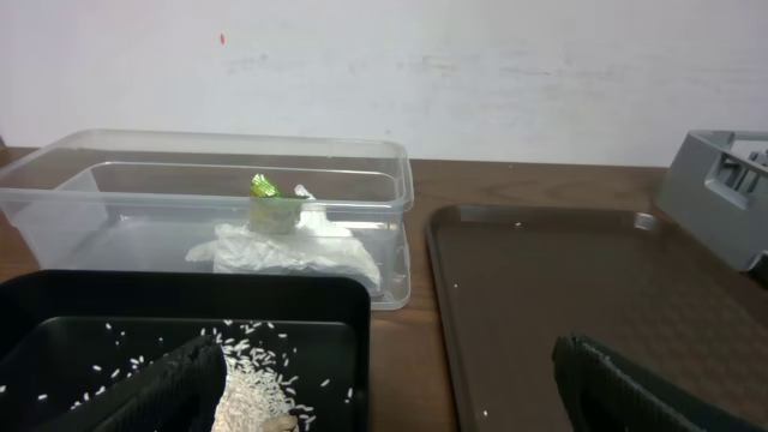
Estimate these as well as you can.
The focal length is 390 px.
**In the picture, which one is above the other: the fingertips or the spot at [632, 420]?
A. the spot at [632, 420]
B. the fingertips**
B. the fingertips

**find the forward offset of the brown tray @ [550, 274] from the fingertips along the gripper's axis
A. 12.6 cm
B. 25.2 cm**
B. 25.2 cm

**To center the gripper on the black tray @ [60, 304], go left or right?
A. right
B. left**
B. left

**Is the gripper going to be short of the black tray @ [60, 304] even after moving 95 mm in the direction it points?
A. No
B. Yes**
B. Yes

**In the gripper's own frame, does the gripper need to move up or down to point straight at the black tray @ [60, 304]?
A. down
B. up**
A. down

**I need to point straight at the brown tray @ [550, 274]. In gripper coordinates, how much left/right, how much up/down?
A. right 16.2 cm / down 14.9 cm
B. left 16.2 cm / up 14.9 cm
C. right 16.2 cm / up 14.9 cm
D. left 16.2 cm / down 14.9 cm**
A. right 16.2 cm / down 14.9 cm

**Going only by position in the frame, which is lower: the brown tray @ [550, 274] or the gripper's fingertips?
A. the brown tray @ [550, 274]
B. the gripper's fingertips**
B. the gripper's fingertips

